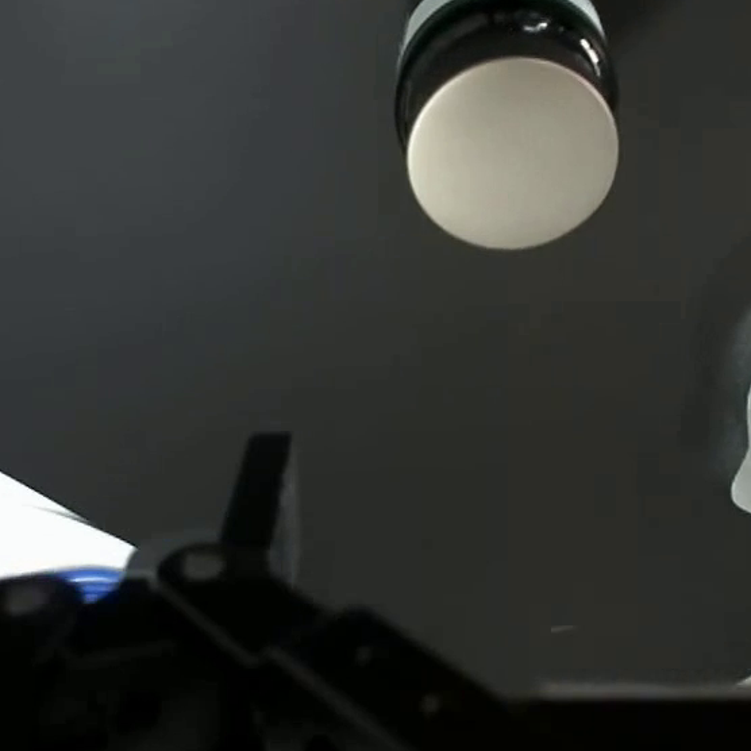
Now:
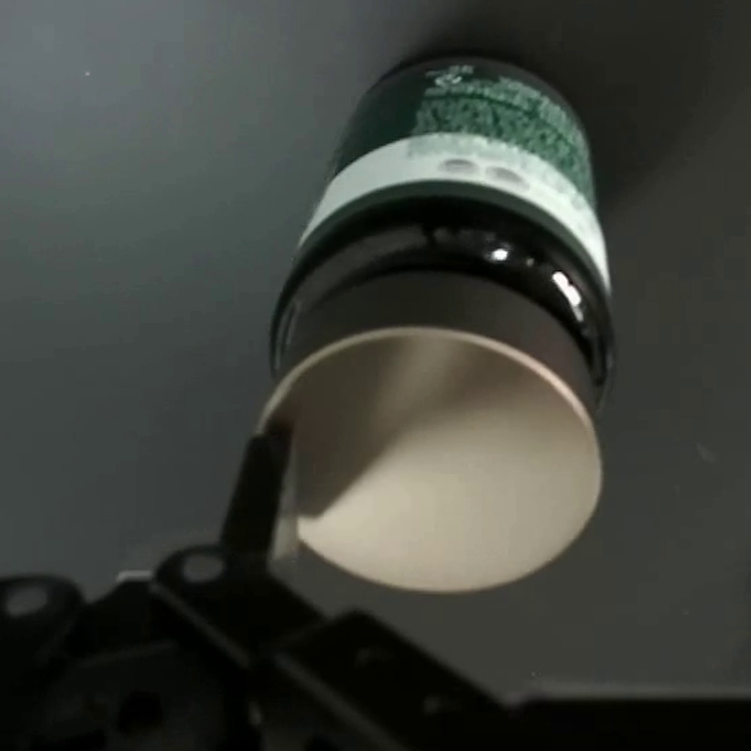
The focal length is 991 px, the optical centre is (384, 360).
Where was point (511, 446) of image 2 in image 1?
[492, 120]
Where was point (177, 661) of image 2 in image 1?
on the gripper
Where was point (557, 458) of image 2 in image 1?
[521, 127]
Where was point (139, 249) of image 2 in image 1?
[228, 70]
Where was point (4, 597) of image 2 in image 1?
on the gripper
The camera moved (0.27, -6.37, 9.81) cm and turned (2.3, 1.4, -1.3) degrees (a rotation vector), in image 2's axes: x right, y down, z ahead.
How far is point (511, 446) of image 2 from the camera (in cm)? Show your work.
In image 1: (492, 120)
Lens distortion: small
With the camera's turn undone = (492, 120) rotated by (-2.3, -1.4, 1.3) degrees = (472, 164)
Shift in y = 164 - 446 = -282 px
Pixels from centre = 164 - 360 = -196 px
Depth = (focal length * move down - pixels from centre * move ahead) / shift = (991 * (-6.37) - (-196) * 9.81) / (-282) = (-6312.67 - (-1922.76)) / (-282) = -4389.91 / (-282) = 15.6 cm
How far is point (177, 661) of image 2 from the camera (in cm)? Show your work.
In image 1: it moves with the camera, so can't triangulate
Estimated depth: about 11.0 cm
